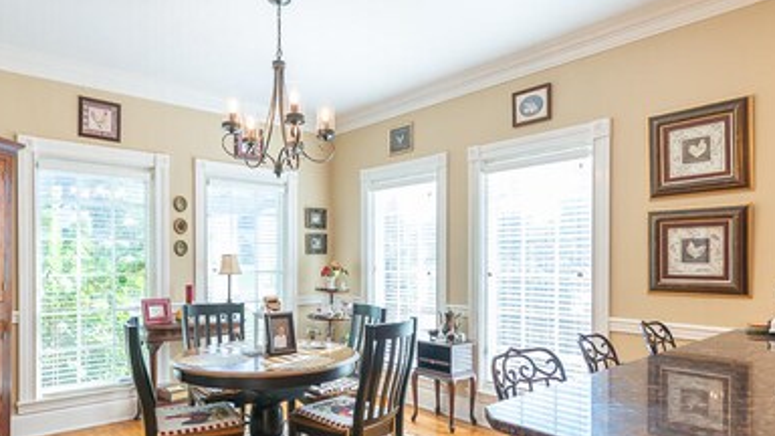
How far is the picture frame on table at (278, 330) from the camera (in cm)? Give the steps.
Endpoints: (280, 311), (280, 355)
Actual size ≈ 25.9 cm
Apparent size = 355 - 311 = 44 px
Focal length ≈ 550 px
Depth = focal length · actual size / apparent size = 550 · 25.9 / 44 = 323.8 cm
